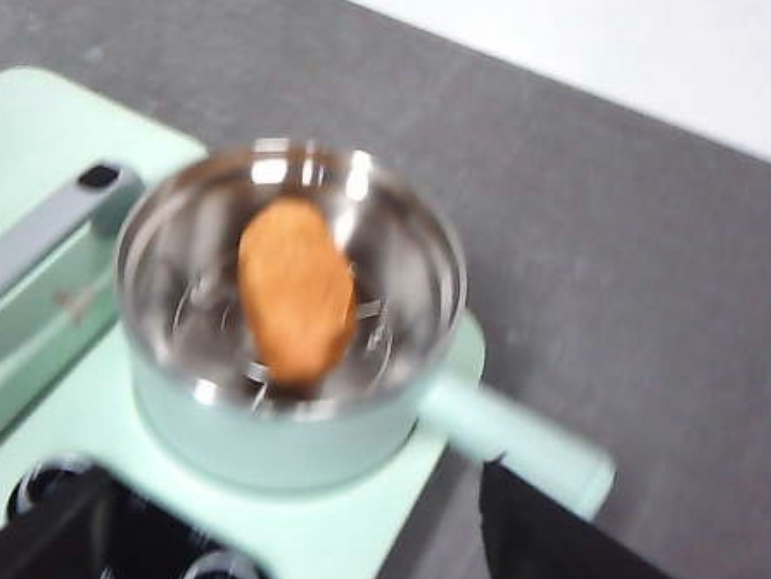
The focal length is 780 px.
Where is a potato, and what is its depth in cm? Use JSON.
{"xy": [296, 287], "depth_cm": 33.7}
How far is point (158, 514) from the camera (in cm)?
35.6
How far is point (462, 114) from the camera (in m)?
0.63
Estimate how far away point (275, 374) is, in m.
0.35
